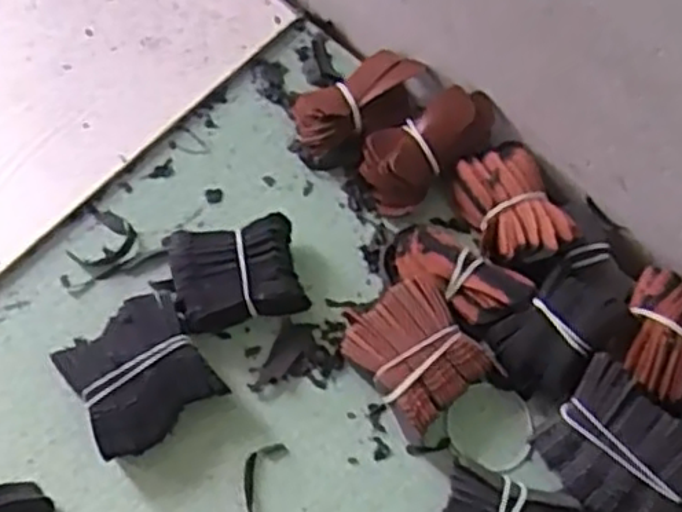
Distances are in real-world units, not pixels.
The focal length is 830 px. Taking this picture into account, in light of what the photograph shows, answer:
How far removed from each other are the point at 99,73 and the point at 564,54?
0.312m

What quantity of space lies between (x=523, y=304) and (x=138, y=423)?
0.230 metres

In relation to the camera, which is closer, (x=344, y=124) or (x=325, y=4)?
(x=344, y=124)

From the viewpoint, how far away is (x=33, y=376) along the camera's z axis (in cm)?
49.8

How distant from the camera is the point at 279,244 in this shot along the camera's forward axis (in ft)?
1.641

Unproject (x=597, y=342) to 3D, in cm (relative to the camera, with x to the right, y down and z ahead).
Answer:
(14.5, 4.9, 47.1)

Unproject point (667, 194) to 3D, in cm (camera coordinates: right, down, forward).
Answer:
(17.9, -3.4, 45.8)

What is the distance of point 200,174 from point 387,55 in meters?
0.146

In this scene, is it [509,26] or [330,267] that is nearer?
[509,26]

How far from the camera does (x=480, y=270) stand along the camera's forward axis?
496 millimetres

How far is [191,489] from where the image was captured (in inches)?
18.73

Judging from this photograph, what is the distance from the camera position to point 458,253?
1.649ft

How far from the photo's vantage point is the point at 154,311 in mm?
487

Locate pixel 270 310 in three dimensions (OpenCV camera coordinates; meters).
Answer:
(-0.043, 0.033, 0.506)

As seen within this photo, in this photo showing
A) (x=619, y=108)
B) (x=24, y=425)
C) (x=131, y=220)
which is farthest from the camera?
(x=131, y=220)

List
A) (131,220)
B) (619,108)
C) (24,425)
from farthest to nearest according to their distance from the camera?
1. (131,220)
2. (24,425)
3. (619,108)

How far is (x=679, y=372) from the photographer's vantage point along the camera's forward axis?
467mm

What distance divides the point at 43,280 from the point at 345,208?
0.646 feet

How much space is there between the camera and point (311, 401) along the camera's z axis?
494 mm

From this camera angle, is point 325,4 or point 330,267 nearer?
point 330,267

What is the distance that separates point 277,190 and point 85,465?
0.678ft

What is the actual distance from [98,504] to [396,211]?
0.250m

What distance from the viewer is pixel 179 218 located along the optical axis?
539mm
